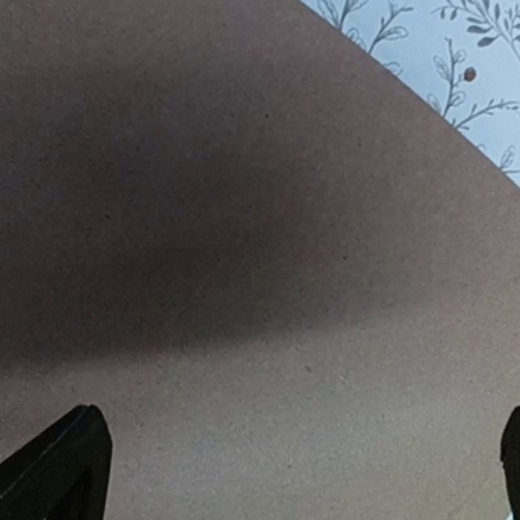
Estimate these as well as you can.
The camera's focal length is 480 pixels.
[request] Need the left-right offset of the brown backing board at (156, 203) wrt the fingertips.
[reply] Left 5.0 cm.
[request] If we only count the gripper's forward direction, how far is the brown backing board at (156, 203) from the fingertips?
[reply] Approx. 7.6 cm.
